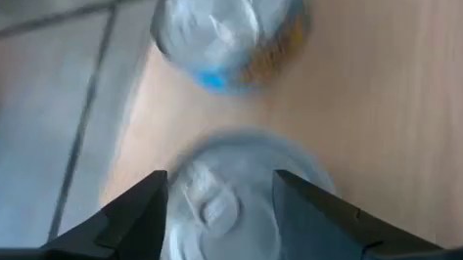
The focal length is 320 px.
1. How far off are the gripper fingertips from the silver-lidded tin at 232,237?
29 mm.
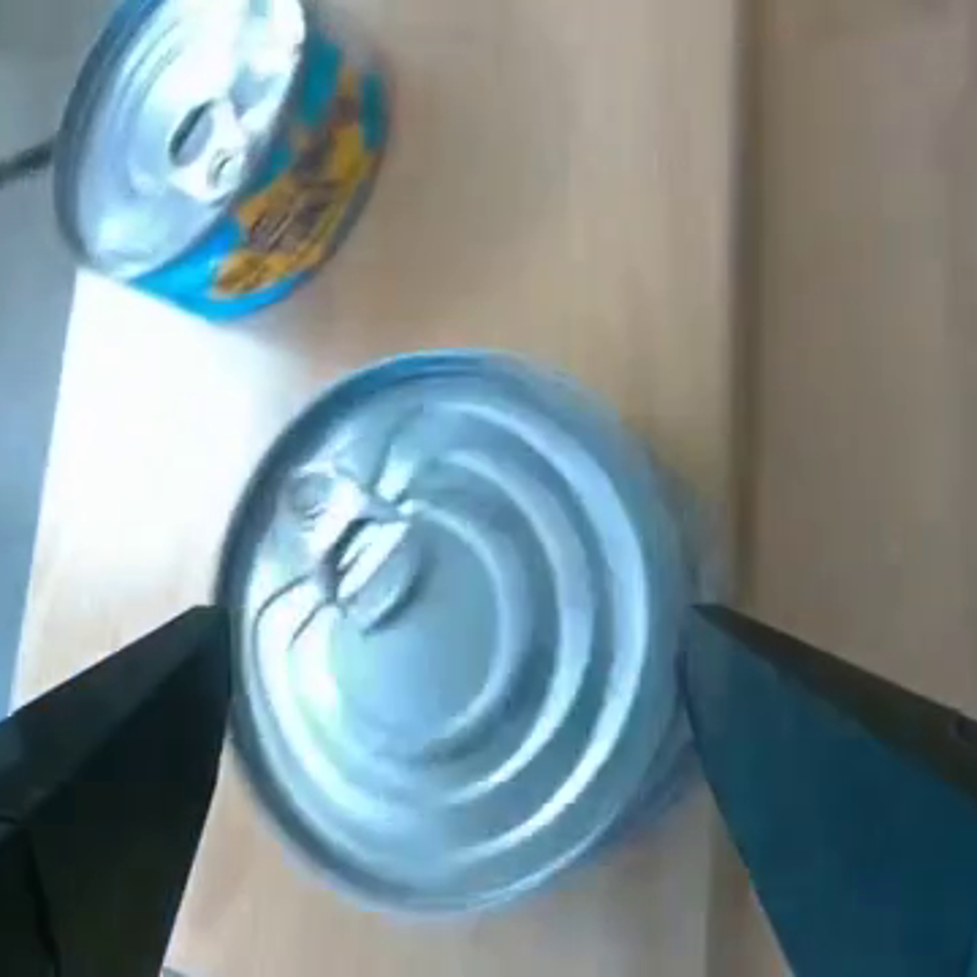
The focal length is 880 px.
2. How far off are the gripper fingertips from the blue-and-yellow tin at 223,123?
135 mm.
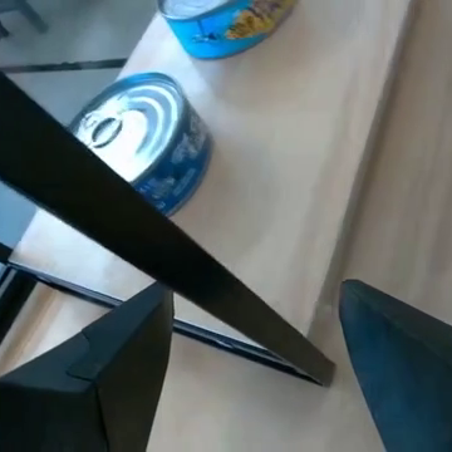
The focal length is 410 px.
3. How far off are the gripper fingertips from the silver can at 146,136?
125 mm.
